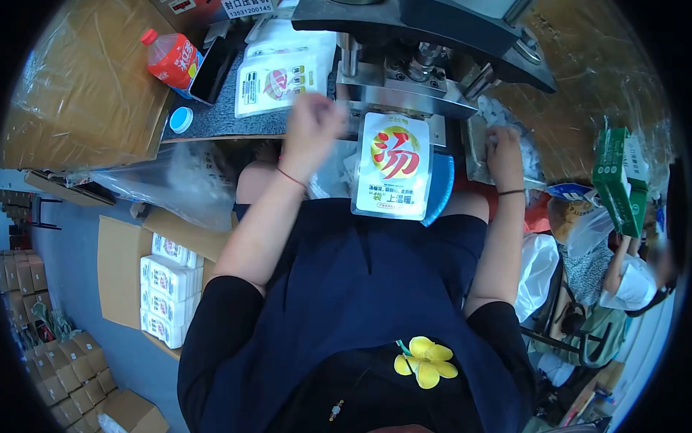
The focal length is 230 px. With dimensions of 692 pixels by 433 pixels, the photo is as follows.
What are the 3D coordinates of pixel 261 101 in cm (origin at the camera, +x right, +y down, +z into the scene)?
(-16.3, -22.4, 37.9)

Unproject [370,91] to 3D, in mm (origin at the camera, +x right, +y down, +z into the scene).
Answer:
(44, -217, 350)

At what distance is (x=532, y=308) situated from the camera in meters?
0.705

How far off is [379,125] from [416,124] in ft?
0.212

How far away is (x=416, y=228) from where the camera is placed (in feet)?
1.597

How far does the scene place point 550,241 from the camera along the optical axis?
26.03 inches

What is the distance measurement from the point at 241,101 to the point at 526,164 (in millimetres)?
603

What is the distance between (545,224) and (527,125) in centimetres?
49.6

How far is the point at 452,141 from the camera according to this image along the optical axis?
0.434 meters

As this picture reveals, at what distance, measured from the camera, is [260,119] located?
0.388 metres

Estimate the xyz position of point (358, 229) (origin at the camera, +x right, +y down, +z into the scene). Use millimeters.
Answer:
(23, 25, 437)

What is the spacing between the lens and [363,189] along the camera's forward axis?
0.353 m

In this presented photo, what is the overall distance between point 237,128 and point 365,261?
1.134 feet

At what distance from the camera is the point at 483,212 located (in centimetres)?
54.3

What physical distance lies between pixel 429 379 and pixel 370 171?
298 mm

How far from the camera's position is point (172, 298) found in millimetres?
692

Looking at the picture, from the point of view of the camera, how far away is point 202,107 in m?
0.380

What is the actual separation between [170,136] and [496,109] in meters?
0.726
